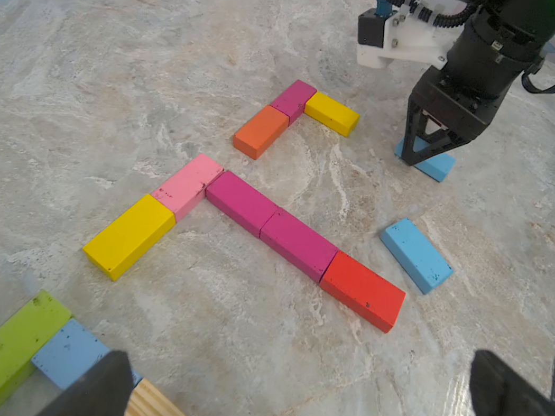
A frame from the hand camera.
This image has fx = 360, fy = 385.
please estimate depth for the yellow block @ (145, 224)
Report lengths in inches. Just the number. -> 10.9
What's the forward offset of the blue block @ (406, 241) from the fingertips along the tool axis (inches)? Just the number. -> 7.1
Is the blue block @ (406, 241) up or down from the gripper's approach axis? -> down
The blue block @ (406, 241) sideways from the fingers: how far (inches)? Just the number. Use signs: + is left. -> -3.5
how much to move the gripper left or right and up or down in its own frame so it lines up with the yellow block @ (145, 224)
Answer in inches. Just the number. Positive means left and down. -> 4.8, 3.1
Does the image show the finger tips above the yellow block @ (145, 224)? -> no
